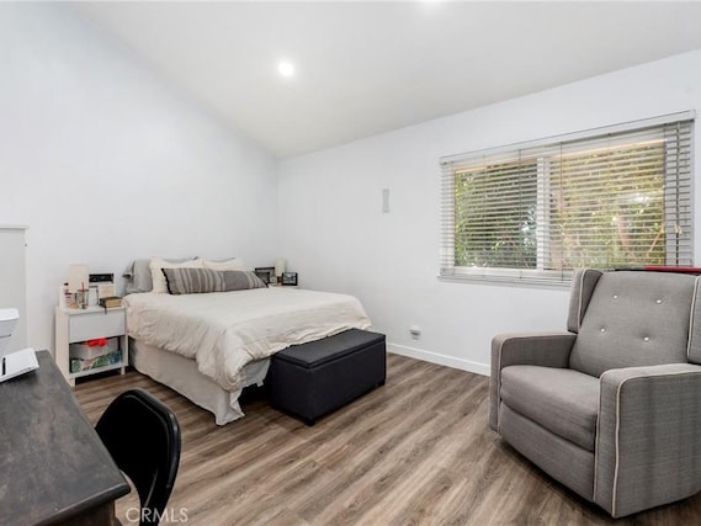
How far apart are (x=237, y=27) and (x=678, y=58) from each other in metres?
3.08

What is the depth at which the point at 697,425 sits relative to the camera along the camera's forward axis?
150cm

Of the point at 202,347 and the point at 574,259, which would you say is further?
the point at 574,259

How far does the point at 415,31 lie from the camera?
2480 millimetres

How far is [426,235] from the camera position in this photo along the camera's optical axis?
134 inches

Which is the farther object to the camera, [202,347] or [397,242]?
[397,242]

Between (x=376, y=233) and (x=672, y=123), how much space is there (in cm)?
239

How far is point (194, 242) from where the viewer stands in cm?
398

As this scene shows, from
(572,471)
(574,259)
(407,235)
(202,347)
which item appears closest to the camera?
(572,471)

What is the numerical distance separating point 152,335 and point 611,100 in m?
3.77

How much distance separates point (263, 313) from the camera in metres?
2.45

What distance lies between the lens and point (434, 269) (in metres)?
3.37

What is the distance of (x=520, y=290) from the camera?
2886mm

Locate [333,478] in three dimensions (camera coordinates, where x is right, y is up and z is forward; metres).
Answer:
(-0.08, -1.05, 1.73)

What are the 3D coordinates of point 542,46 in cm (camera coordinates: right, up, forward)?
(128, 145, 239)

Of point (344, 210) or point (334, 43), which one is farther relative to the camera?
point (344, 210)

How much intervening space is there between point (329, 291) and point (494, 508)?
295cm

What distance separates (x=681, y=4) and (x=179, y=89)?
4111mm

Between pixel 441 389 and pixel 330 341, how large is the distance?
972 millimetres

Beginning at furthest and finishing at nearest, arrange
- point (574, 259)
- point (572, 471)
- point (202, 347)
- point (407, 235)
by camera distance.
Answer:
point (407, 235)
point (574, 259)
point (202, 347)
point (572, 471)

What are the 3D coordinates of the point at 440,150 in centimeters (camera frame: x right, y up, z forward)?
(83, 104, 331)

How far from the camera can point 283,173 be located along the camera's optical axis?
478 centimetres

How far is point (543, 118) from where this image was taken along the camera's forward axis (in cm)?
277
